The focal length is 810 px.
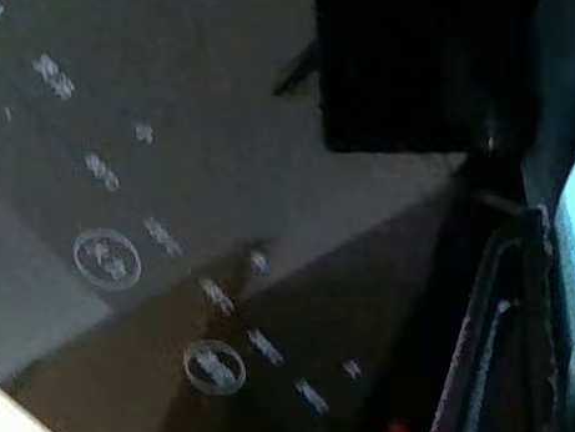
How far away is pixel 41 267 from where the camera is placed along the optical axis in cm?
17.6

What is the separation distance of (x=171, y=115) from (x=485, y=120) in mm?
57

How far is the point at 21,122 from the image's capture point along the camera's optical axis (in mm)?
163

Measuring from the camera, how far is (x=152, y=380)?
185 millimetres

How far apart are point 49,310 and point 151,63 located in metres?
0.059

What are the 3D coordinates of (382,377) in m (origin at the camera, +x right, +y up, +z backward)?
(0.021, -0.035, -0.176)

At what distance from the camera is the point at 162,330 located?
0.587 ft

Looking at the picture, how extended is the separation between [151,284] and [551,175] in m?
0.083

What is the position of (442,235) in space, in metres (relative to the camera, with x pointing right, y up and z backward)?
(0.031, -0.004, -0.159)

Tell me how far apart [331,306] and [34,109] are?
0.066 metres

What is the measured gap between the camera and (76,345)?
0.602 feet

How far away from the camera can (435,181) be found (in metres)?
0.155

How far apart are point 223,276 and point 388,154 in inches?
1.69

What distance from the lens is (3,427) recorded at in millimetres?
197

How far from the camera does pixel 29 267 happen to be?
17.7 cm

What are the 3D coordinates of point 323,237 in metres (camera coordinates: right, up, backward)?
(0.008, -0.005, -0.164)

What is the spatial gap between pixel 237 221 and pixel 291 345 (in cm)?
3.0

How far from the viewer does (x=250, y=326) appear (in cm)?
17.5
